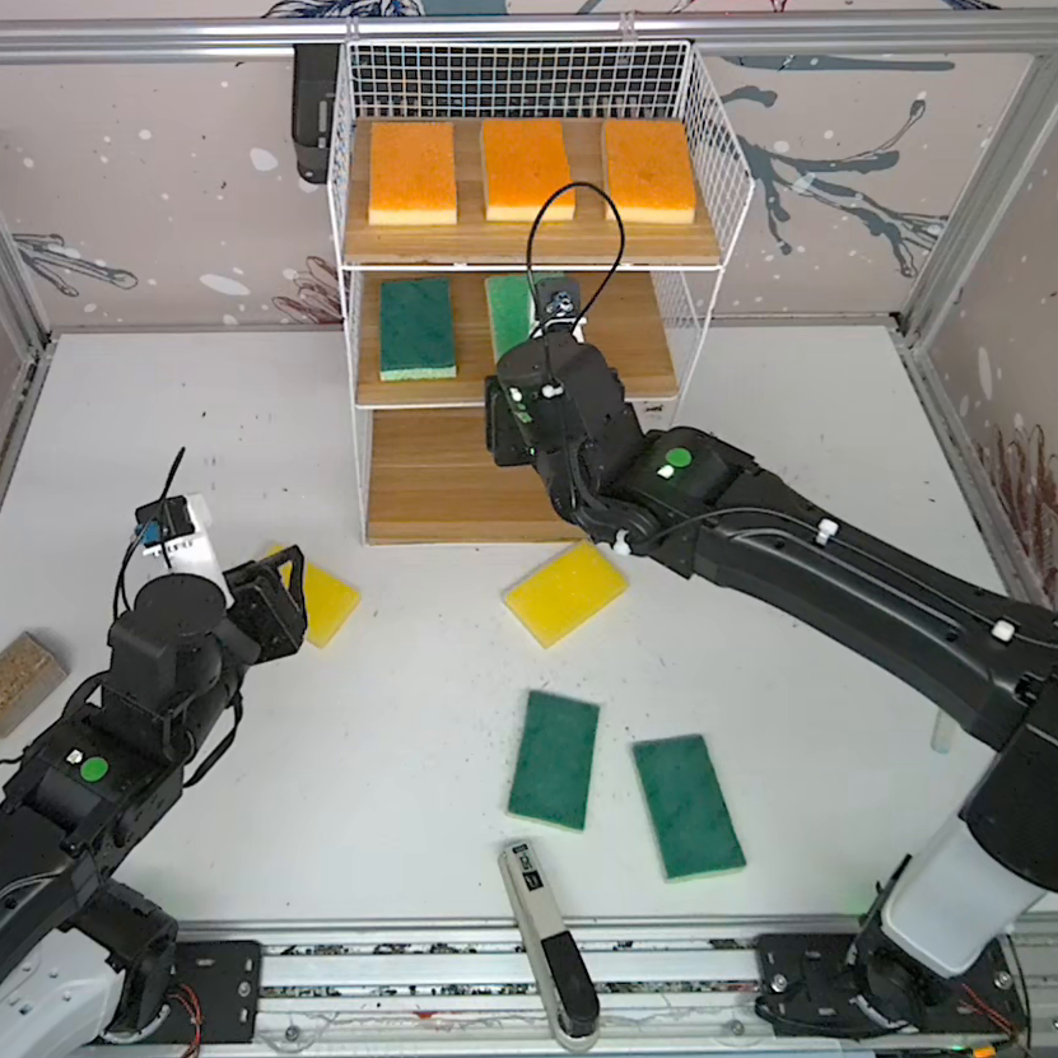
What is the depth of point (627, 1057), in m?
0.72
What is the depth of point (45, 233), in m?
1.17
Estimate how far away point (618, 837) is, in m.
0.83
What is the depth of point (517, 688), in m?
0.91
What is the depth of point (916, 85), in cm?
102.0
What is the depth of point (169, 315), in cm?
126.2
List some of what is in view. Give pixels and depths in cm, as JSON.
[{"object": "glass spice jar", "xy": [18, 680], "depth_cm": 87.8}, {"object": "white black handheld scanner", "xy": [571, 1002], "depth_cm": 69.2}]
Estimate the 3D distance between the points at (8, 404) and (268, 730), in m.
0.61
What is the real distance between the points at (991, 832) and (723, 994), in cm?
38.7
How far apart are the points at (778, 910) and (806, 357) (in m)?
0.67
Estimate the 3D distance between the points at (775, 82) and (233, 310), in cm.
72.6
